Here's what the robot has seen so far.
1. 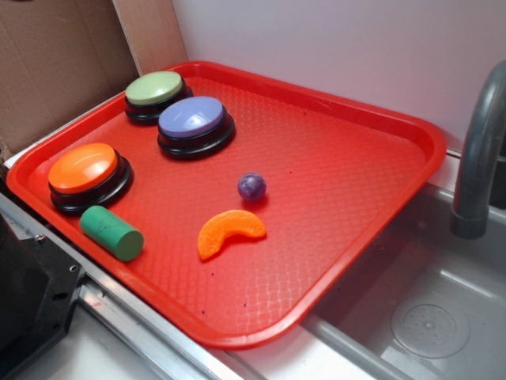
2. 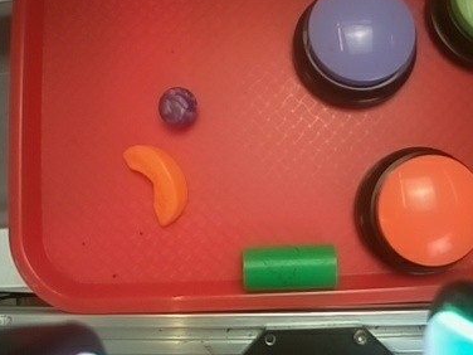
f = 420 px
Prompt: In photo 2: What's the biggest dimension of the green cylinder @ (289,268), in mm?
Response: 59 mm

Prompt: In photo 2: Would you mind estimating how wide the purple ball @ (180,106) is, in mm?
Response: 25 mm

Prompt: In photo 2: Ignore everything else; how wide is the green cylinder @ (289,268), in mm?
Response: 28 mm

